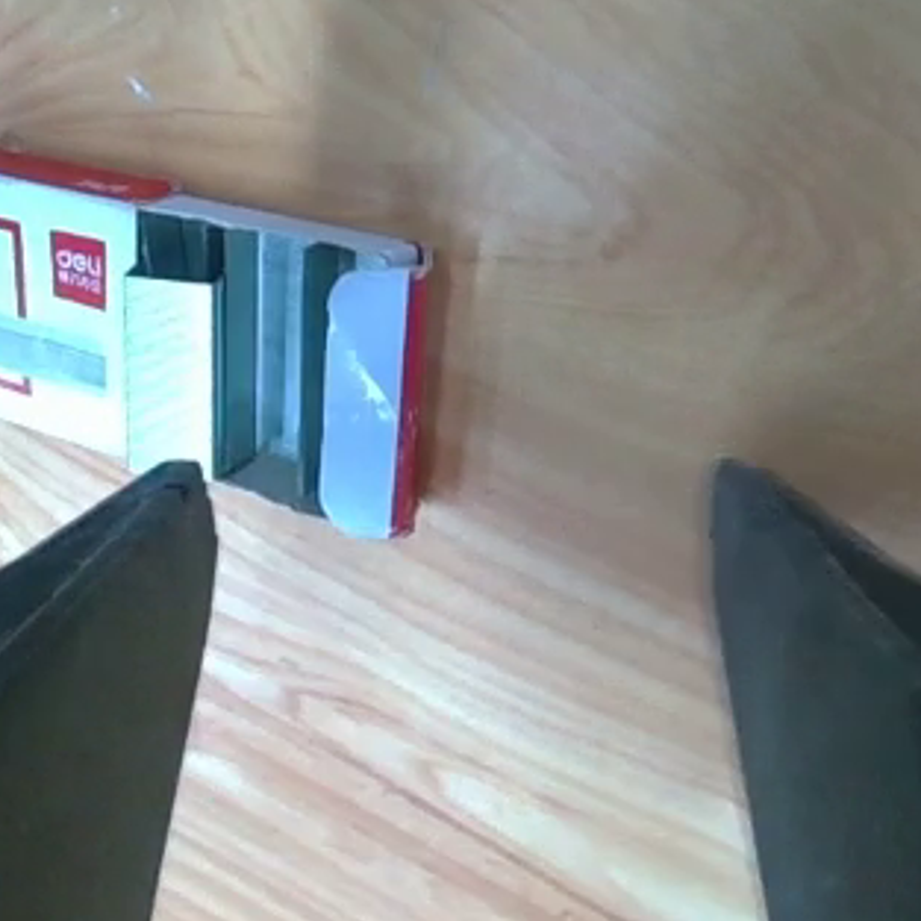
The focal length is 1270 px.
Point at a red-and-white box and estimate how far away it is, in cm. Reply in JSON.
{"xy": [166, 322], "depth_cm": 16.8}
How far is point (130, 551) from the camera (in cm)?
11.4
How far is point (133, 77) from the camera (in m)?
0.174
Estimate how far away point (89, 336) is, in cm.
17.7
